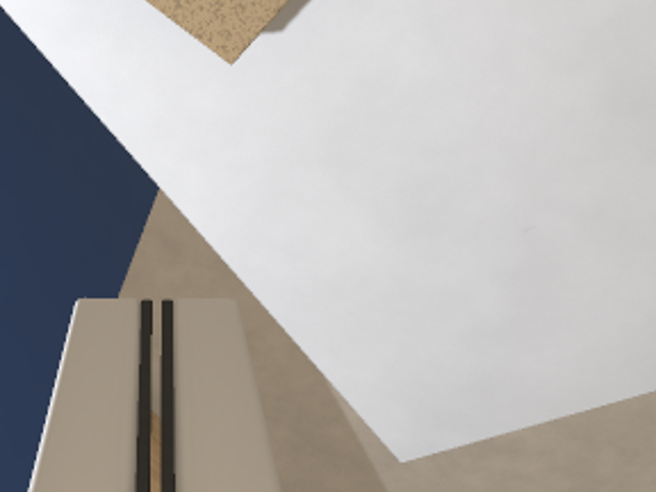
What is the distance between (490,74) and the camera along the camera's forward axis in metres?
0.357

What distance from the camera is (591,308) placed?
0.430m

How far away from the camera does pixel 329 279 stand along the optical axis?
43.0 cm

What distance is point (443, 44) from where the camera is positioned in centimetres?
35.0

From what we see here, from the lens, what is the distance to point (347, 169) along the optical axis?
38.9 centimetres
